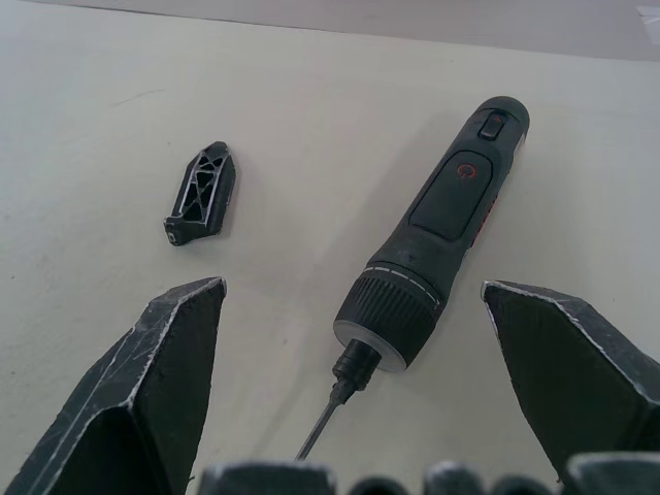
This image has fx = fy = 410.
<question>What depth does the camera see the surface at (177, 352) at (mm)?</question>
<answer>~72 mm</answer>
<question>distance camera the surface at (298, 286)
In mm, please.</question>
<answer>~188 mm</answer>
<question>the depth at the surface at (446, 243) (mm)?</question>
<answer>~160 mm</answer>
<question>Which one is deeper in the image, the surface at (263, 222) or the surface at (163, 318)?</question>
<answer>The surface at (263, 222)</answer>
